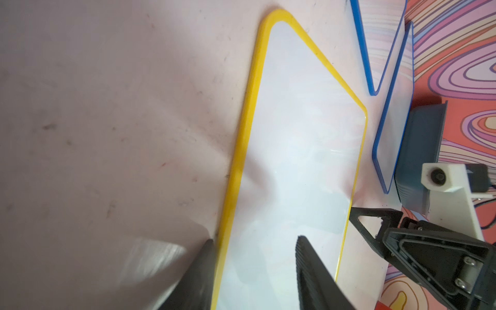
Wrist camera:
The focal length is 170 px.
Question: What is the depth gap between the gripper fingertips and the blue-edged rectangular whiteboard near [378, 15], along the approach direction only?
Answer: 20.8 centimetres in the pointing direction.

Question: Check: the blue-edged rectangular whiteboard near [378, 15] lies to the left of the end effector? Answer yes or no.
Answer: no

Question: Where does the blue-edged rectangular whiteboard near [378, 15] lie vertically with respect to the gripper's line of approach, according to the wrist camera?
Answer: Jog 13.5 centimetres up.

